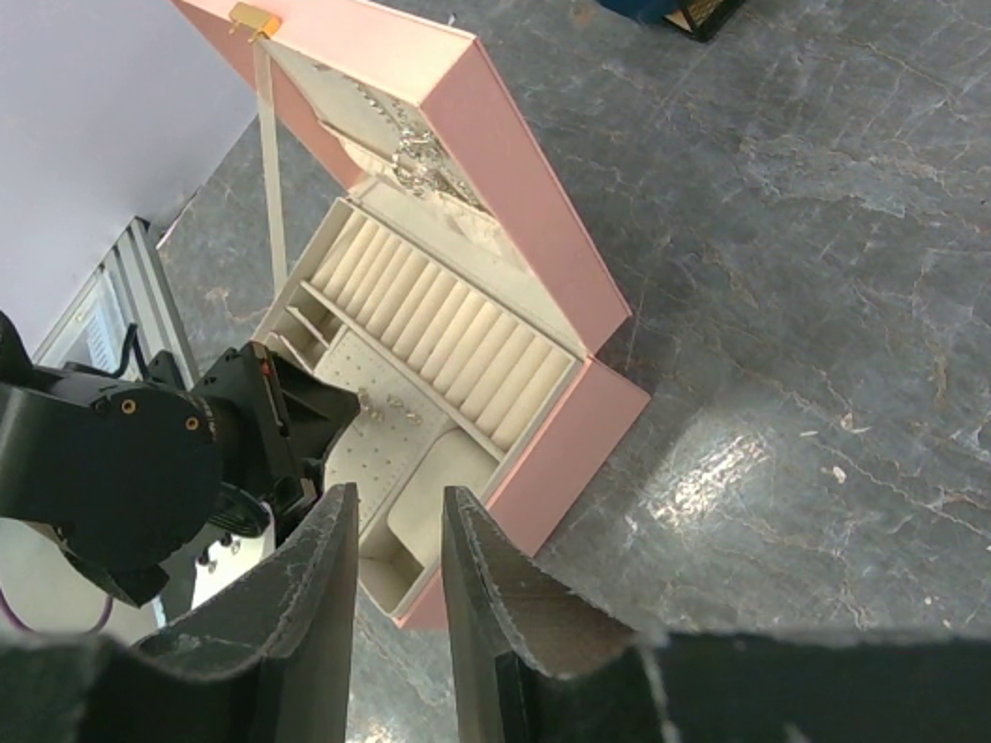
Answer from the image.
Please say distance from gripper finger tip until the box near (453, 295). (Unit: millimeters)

Estimated at 289 mm.

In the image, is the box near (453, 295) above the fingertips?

Yep.

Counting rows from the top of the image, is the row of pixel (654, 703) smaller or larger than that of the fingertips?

The row number is larger for pixel (654, 703).

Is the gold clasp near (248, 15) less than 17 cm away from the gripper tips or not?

Nope.

